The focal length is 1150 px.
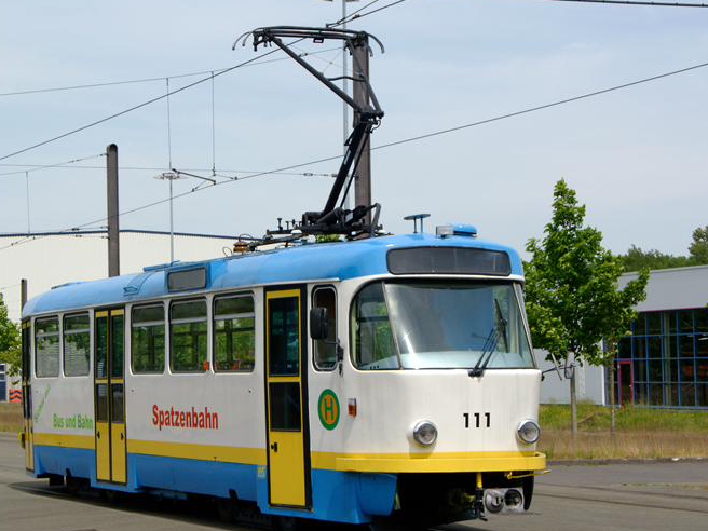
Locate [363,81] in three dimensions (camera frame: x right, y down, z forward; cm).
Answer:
(11, -227, 1422)

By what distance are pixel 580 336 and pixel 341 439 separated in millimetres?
17351

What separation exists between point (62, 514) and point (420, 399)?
5834 millimetres

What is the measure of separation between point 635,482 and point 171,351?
815 cm

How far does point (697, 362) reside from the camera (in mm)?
47167

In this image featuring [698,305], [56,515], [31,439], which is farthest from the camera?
[698,305]

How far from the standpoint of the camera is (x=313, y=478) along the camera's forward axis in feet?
37.4

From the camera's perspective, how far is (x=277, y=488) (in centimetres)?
1183

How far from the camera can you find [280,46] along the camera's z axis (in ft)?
49.7

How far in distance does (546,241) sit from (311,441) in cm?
1737

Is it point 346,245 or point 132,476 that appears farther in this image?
point 132,476

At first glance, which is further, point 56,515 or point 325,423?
point 56,515

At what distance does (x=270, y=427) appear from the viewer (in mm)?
11984

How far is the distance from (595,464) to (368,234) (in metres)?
10.5

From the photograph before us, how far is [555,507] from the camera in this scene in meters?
14.3

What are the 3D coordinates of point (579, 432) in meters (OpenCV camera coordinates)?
(6.47, 4.81, 33.52)

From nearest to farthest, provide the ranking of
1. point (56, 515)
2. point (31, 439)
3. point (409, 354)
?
point (409, 354) → point (56, 515) → point (31, 439)

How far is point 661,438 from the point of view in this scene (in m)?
27.6

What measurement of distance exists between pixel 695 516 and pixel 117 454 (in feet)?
23.7

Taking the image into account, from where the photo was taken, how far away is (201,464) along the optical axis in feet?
43.2

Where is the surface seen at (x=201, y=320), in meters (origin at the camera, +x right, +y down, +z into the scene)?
(-1.79, 0.64, 13.35)

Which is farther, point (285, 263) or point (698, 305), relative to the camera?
point (698, 305)

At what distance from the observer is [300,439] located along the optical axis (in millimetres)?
11614
